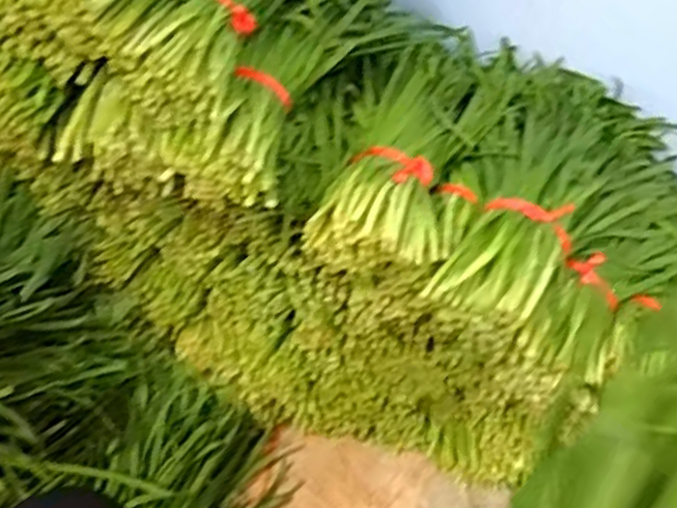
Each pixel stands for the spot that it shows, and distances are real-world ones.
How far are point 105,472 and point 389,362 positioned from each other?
0.34 metres

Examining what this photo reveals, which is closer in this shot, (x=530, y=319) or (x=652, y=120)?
(x=530, y=319)

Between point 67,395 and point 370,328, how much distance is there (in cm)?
34.7

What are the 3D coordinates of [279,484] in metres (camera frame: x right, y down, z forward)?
(-0.074, 0.288, 0.882)

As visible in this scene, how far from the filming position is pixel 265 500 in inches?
33.94

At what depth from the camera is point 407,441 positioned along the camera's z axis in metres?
0.91

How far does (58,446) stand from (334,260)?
381 millimetres

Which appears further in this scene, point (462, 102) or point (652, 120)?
point (652, 120)

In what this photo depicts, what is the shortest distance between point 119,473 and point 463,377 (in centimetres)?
40.1

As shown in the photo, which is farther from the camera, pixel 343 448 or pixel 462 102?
pixel 343 448

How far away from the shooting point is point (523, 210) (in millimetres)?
678

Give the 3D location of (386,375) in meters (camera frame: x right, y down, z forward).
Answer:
(0.058, 0.145, 0.845)

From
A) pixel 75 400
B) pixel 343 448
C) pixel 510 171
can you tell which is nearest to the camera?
pixel 510 171

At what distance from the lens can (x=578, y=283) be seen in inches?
27.39

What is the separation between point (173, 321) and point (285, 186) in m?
0.24

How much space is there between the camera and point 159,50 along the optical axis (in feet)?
1.94

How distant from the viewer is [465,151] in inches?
30.38

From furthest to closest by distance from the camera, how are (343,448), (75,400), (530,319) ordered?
1. (343,448)
2. (75,400)
3. (530,319)

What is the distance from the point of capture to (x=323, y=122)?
743 millimetres

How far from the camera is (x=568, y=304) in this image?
68.2cm

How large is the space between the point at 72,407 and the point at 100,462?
7.1 centimetres

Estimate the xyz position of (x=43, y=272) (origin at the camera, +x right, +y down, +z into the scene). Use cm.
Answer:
(-33.1, 2.1, 79.4)

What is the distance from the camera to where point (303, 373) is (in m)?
0.86
